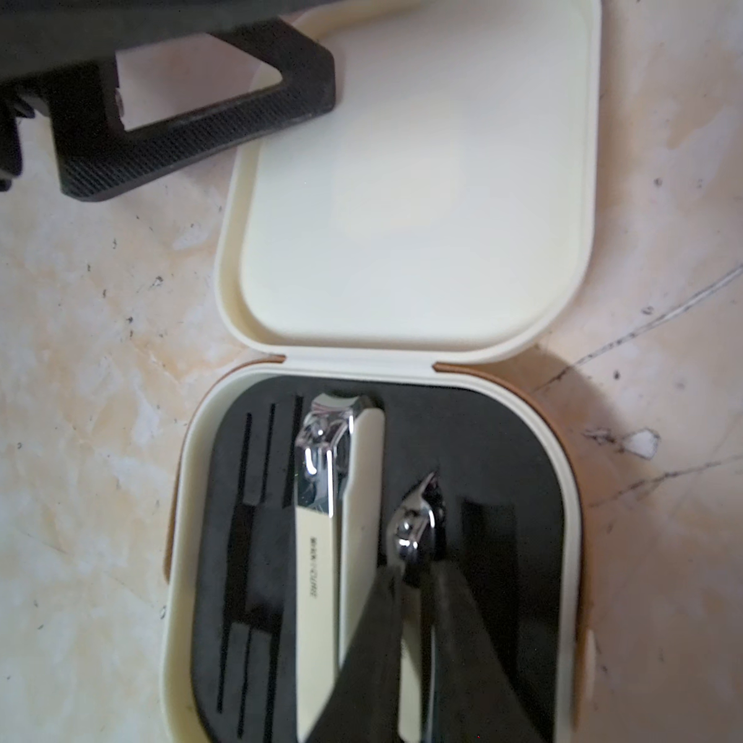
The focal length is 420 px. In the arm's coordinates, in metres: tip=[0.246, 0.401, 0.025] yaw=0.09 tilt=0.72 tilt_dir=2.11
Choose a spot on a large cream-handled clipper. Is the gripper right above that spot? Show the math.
Large cream-handled clipper: pixel (318, 547)
Spot straight below the gripper: (411, 605)
Error right in the picture: about -0.022 m
Error up in the picture: about 0.010 m
Picture right, in the arm's axes = (cos(yaw), sin(yaw)) = (cos(0.09), sin(0.09)) = (0.996, 0.090)
Picture up, in the arm's axes = (-sin(yaw), cos(yaw)) = (-0.090, 0.996)
Move = error right * picture right + error up * picture up = -0.022 * (0.996, 0.090) + 0.010 * (-0.090, 0.996) = (-0.023, 0.008) m
New position = tip + move = (0.246, 0.401) + (-0.023, 0.008) = (0.223, 0.409) m
Length of the move = sqrt((-0.023)^2 + 0.008^2) = 0.024 m
Lined up (within 0.02 m)? 0.024 >= 0.02, so no
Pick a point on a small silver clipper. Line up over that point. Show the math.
Small silver clipper: pixel (417, 507)
Spot straight below the gripper: (411, 605)
Error right in the picture: about 0.001 m
Error up in the picture: about 0.020 m
Picture right, in the arm's axes = (cos(yaw), sin(yaw)) = (cos(0.09), sin(0.09)) = (0.996, 0.090)
Picture up, in the arm's axes = (-sin(yaw), cos(yaw)) = (-0.090, 0.996)
Move = error right * picture right + error up * picture up = 0.001 * (0.996, 0.090) + 0.020 * (-0.090, 0.996) = (-0.001, 0.020) m
New position = tip + move = (0.246, 0.401) + (-0.001, 0.020) = (0.245, 0.421) m
Length of the move = sqrt((-0.001)^2 + 0.020^2) = 0.02002 m
Lined up already (within 0.02 m)? 0.02002 >= 0.02, so no
